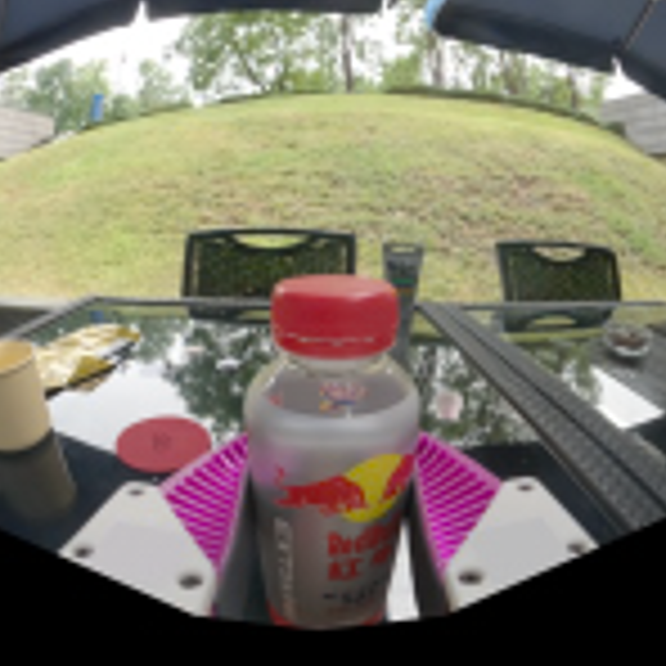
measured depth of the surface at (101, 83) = 350.7 centimetres
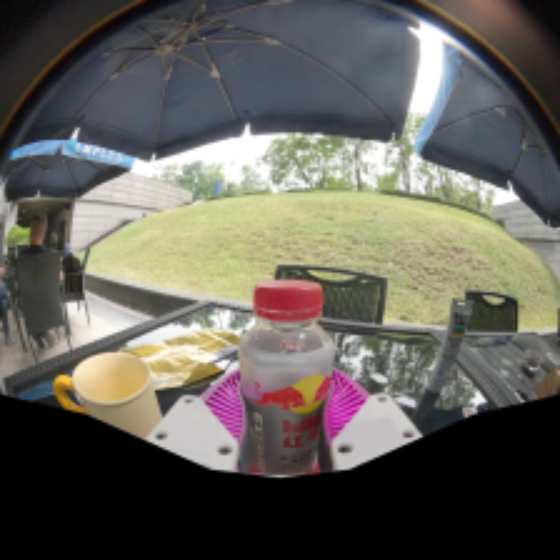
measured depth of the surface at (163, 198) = 484.1 centimetres
